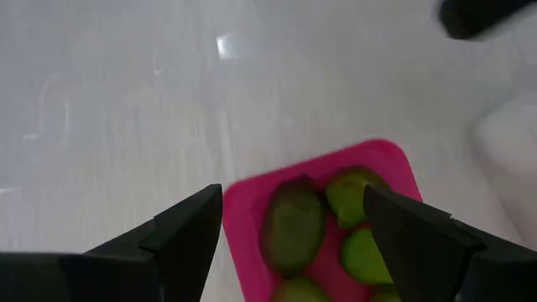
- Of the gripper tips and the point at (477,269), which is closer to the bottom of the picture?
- The point at (477,269) is nearer the bottom of the picture than the gripper tips.
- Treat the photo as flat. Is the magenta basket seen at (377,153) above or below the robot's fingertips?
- In the photo, the magenta basket seen at (377,153) is above the robot's fingertips.
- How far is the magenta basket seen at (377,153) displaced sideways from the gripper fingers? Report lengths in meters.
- 0.067 m right or so.
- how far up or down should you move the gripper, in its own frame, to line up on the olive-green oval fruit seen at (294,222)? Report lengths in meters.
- Shift 0.055 m down.
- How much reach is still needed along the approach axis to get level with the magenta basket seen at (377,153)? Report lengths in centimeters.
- 8.8 cm more.
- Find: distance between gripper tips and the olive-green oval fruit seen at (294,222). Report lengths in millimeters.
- That's about 86 mm.
